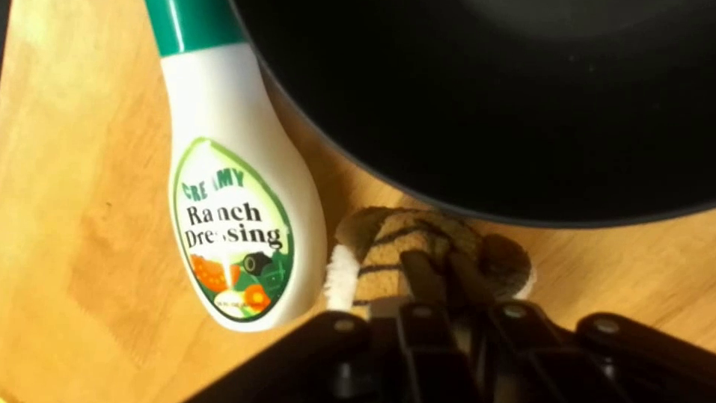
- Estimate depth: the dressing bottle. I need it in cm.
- 20.1cm
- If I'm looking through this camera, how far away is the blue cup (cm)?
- not in this picture
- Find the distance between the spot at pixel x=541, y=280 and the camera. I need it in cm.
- 20.8cm
